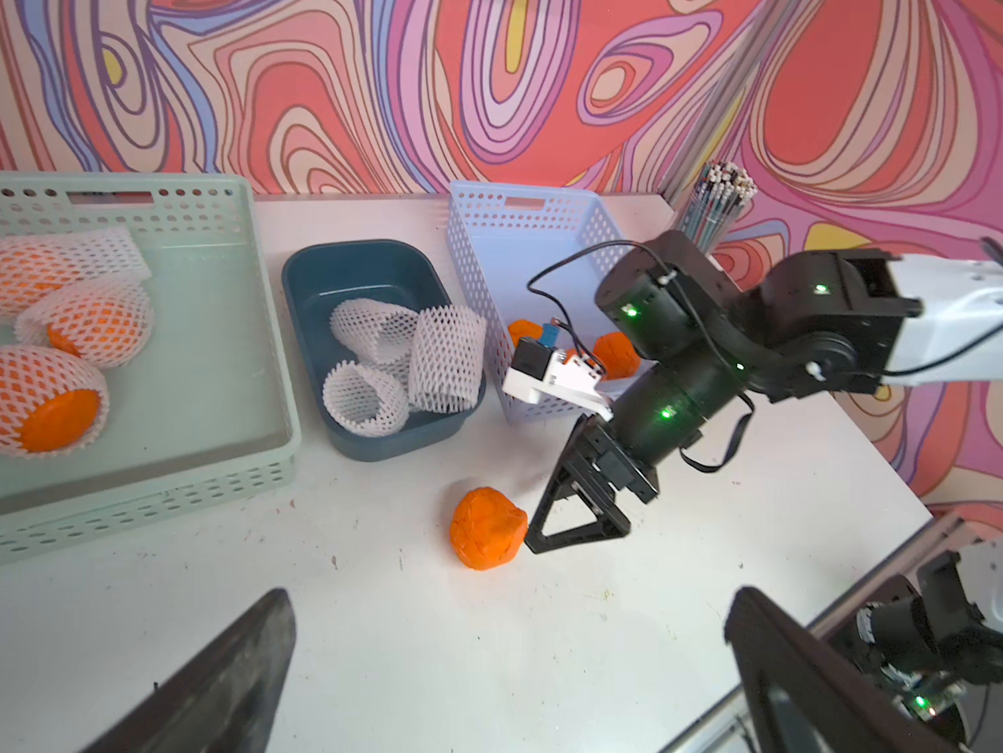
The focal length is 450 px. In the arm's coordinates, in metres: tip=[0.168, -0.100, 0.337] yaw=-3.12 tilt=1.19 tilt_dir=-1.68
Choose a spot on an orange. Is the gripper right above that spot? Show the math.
Orange: pixel (488, 523)
Where the gripper would land: (374, 722)
Gap right in the image ≈ 0.067 m
Gap up in the image ≈ 0.127 m
Image right, in the arm's axes = (cos(yaw), sin(yaw)) = (cos(-3.12), sin(-3.12)) = (-1.000, -0.022)
Image up, in the arm's axes = (-sin(yaw), cos(yaw)) = (0.022, -1.000)
Move = gap right * image right + gap up * image up = 0.067 * (-1.000, -0.022) + 0.127 * (0.022, -1.000) = (-0.064, -0.128) m
Goal = tip + move = (0.168, -0.100) + (-0.064, -0.128) = (0.104, -0.228) m
Length of the move = sqrt((-0.064)^2 + (-0.128)^2) = 0.143 m
Lined up (within 0.02 m)? 0.143 >= 0.02, so no
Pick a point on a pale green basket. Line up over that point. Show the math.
Pale green basket: pixel (199, 439)
Where the gripper would land: (374, 722)
Gap right in the image ≈ -0.193 m
Gap up in the image ≈ 0.190 m
Image right, in the arm's axes = (cos(yaw), sin(yaw)) = (cos(-3.12), sin(-3.12)) = (-1.000, -0.022)
Image up, in the arm's axes = (-sin(yaw), cos(yaw)) = (0.022, -1.000)
Move = gap right * image right + gap up * image up = -0.193 * (-1.000, -0.022) + 0.190 * (0.022, -1.000) = (0.197, -0.186) m
Goal = tip + move = (0.168, -0.100) + (0.197, -0.186) = (0.365, -0.286) m
Length of the move = sqrt(0.197^2 + (-0.186)^2) = 0.271 m
Lined up before the move (within 0.02 m)? 0.271 >= 0.02, so no
